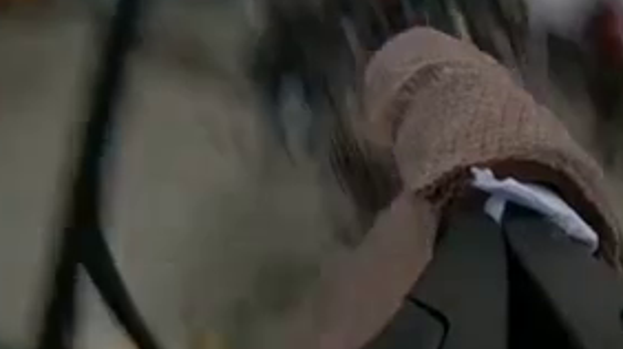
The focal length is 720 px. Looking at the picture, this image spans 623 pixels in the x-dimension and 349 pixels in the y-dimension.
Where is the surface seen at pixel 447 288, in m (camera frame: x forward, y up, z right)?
(0.077, -0.012, 0.015)

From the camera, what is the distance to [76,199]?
0.831 meters

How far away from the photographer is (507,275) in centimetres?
8.2

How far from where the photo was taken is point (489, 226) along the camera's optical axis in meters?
0.095

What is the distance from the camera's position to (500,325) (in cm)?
6.9

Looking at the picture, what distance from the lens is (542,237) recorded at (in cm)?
9.0

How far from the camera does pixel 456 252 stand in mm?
86

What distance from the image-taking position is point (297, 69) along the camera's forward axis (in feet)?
7.935

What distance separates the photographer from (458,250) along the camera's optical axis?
3.43 inches

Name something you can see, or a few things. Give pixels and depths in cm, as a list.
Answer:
- small white tag [526,202]: 10.5 cm
